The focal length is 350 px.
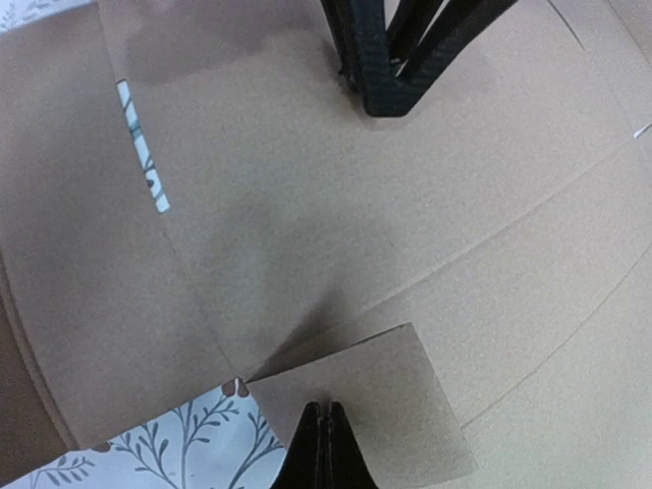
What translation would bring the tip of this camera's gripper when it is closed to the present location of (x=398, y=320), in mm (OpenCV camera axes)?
(25, -25, 22)

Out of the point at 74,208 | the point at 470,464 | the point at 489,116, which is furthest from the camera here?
the point at 489,116

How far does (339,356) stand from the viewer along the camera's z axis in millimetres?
92

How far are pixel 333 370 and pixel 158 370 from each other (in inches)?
2.31

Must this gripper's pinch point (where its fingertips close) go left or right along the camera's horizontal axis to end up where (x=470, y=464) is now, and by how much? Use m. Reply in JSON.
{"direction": "right", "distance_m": 0.043}

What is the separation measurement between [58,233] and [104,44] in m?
0.083

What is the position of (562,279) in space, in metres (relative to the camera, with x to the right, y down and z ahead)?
(0.105, 0.018, 0.128)

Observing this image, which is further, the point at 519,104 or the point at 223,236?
the point at 519,104

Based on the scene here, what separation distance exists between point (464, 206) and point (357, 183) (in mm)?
42

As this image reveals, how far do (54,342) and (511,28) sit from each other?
0.839ft

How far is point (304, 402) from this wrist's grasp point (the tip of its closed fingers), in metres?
0.008

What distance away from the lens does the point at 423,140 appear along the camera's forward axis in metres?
0.125

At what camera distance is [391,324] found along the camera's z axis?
0.374 ft

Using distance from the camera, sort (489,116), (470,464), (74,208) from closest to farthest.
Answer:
1. (470,464)
2. (74,208)
3. (489,116)

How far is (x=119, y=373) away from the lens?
0.099 m

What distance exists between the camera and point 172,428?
99mm

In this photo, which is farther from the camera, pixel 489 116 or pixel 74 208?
pixel 489 116

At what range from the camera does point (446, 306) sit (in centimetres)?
11.8

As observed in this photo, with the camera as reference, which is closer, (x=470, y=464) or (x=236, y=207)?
(x=470, y=464)

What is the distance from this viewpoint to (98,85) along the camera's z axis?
0.110 m

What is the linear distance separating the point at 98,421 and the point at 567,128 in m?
0.242

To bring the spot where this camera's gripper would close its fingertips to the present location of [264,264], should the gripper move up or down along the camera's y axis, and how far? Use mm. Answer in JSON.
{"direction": "up", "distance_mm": 44}

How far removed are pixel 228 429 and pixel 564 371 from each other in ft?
0.464

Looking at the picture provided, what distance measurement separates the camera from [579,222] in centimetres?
13.3

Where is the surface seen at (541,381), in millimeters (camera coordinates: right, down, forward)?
(93, 61, 120)

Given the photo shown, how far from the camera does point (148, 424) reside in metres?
0.097

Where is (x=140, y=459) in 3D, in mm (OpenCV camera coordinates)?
(-65, 79, 95)
